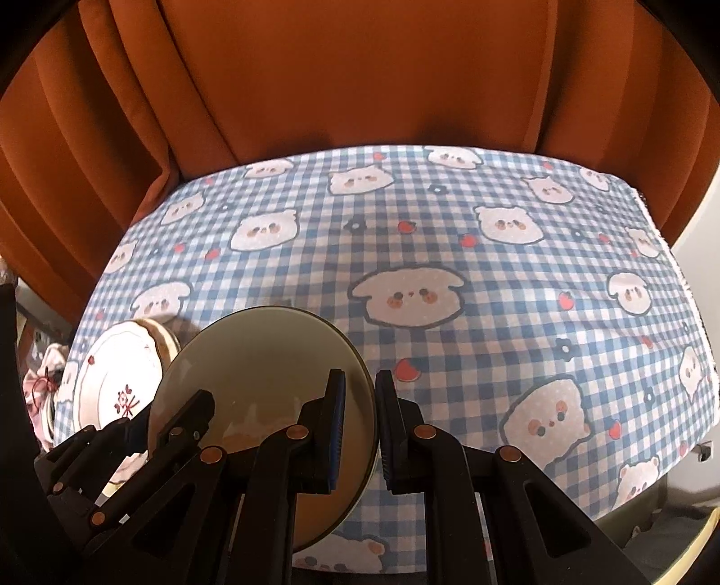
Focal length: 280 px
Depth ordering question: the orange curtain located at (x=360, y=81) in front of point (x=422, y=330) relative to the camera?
No
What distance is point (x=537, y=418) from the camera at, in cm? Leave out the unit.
20.0
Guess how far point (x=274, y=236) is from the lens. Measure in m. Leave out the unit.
0.346
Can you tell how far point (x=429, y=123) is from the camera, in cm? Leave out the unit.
40.3
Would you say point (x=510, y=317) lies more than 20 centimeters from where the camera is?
Yes
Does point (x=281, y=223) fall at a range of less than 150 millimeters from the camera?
No
